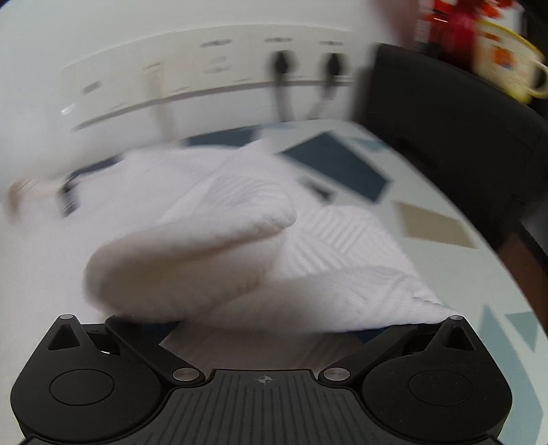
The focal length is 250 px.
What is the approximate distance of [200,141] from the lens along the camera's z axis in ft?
1.067

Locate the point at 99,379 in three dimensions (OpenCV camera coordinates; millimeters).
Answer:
(-40, 35, 47)

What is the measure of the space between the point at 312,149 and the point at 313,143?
1.7 centimetres

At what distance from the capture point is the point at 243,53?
283 mm

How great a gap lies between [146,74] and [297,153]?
8.94 inches

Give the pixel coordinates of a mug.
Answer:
(507, 65)

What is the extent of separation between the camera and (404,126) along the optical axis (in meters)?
0.295

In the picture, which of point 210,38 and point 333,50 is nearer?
point 210,38

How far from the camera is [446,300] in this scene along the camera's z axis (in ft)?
0.522

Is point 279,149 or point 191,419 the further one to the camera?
point 279,149

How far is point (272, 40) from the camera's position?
280 millimetres

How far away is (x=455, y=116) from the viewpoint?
213 mm

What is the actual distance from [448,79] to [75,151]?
1.663ft

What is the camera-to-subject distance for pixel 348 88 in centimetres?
36.5

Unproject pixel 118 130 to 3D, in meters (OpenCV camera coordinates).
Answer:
(-0.203, -0.152, 0.299)

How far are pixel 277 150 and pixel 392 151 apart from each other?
0.167 m

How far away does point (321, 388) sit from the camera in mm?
52
